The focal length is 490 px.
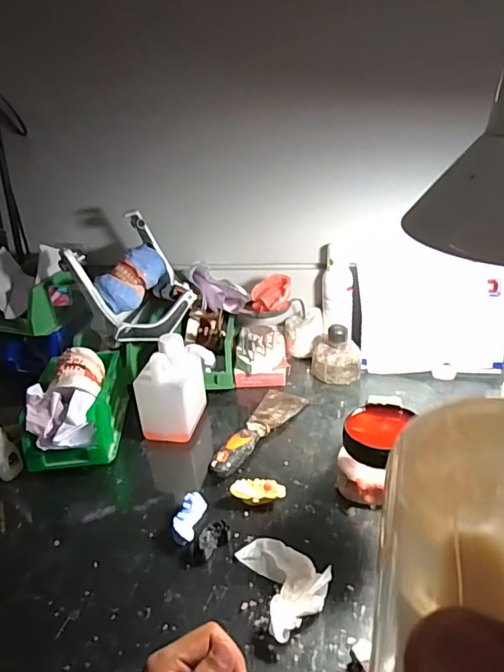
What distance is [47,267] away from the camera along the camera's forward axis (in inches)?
30.73

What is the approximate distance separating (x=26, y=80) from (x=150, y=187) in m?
0.296

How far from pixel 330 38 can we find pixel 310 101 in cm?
12.4

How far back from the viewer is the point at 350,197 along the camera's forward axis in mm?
1119

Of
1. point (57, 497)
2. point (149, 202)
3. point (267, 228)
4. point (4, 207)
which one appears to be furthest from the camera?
point (267, 228)

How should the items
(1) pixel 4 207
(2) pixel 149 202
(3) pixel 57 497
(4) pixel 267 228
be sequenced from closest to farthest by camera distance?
(3) pixel 57 497
(1) pixel 4 207
(2) pixel 149 202
(4) pixel 267 228

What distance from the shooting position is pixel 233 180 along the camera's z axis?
1.097m

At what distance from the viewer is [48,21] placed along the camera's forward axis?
0.817m

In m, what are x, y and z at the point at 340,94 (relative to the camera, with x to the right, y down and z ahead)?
(0.193, -0.526, 1.071)

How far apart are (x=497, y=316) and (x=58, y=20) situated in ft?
2.820

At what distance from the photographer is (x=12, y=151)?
2.624 feet

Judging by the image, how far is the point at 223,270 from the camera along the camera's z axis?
806mm

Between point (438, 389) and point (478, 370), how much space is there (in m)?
0.067

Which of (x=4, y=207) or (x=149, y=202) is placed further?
(x=149, y=202)

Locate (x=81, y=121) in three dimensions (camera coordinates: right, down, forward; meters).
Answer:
(-0.309, -0.388, 0.888)

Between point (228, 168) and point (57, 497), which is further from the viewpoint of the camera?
point (228, 168)

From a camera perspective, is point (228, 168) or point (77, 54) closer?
point (77, 54)

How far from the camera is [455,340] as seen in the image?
752 millimetres

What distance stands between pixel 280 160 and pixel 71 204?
46.2cm

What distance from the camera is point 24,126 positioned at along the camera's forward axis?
78.9 centimetres

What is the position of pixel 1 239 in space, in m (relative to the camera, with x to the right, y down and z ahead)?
(-0.428, -0.164, 0.839)

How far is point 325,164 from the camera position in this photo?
3.648ft

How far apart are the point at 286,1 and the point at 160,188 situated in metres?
0.446
